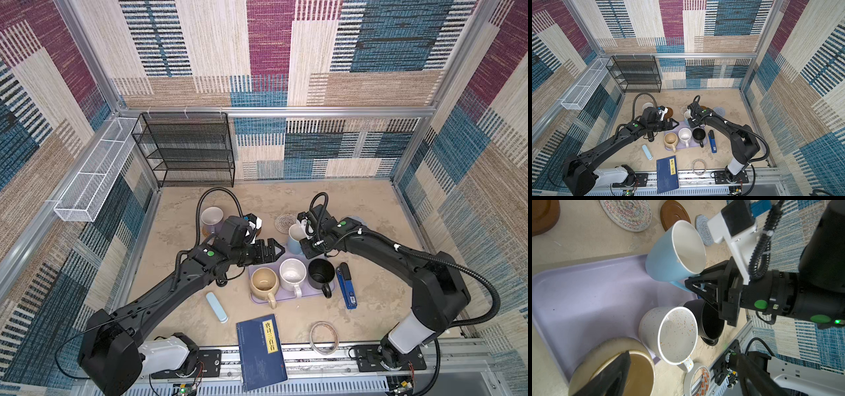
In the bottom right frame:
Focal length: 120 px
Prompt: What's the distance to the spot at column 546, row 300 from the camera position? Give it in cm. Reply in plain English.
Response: The spot at column 546, row 300 sits 15.7 centimetres from the camera.

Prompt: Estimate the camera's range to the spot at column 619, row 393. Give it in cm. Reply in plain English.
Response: Relative to the camera, the spot at column 619, row 393 sits at a depth of 7.8 centimetres.

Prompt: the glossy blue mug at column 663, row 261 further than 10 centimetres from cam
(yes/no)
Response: Yes.

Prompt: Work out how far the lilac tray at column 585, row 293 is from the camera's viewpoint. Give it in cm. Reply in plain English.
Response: The estimated depth of the lilac tray at column 585, row 293 from the camera is 18.7 centimetres.

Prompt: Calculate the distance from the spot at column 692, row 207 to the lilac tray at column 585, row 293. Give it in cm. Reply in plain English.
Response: Between the spot at column 692, row 207 and the lilac tray at column 585, row 293, the distance is 40.2 centimetres.

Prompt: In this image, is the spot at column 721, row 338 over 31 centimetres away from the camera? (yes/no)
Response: Yes.

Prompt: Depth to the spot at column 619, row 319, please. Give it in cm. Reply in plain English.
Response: The estimated depth of the spot at column 619, row 319 from the camera is 22.1 centimetres.

